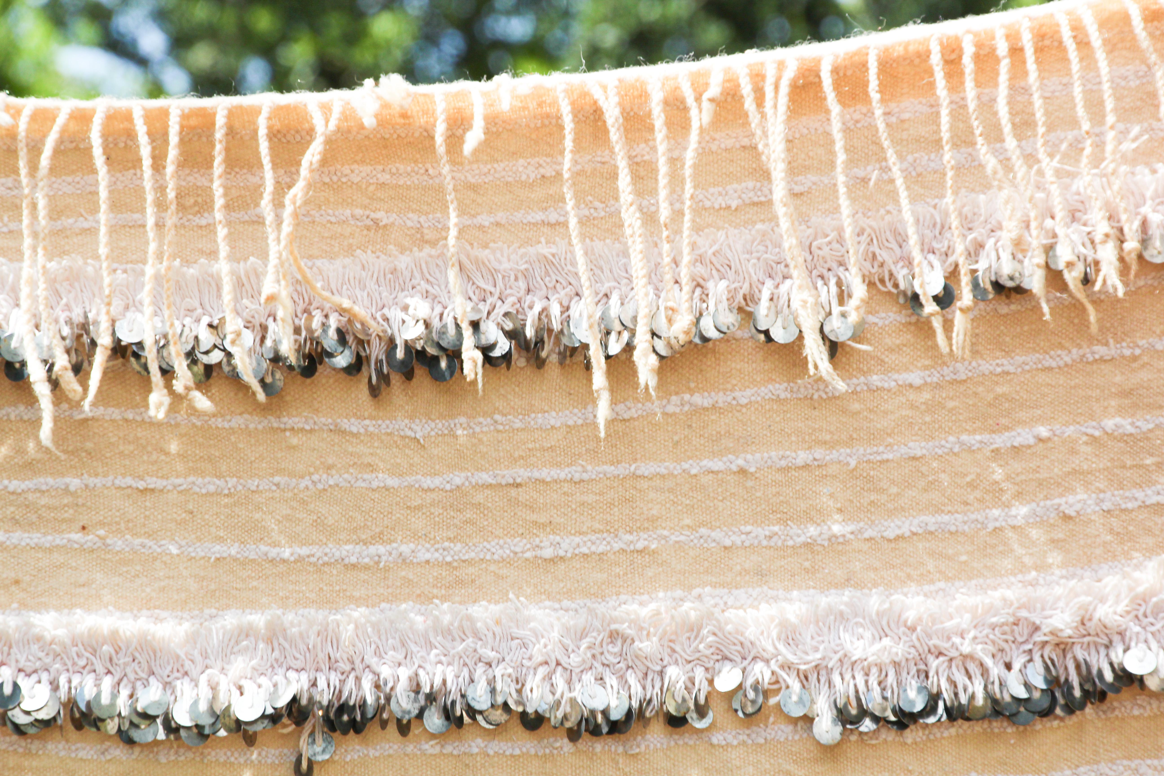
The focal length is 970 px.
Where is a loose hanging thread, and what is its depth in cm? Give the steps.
Location: (584, 271)
Edge pixels: (560, 83), (605, 432)
Apparent size = √((605 − 560)² + (432 − 83)²) = 352 px
Physical size ≈ 15.0 cm
Distance = focal length × physical size / apparent size = 970 × 15.0 / 352 = 41.3 cm
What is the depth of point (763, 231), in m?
0.44
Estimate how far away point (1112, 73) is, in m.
0.43
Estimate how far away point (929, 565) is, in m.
0.44
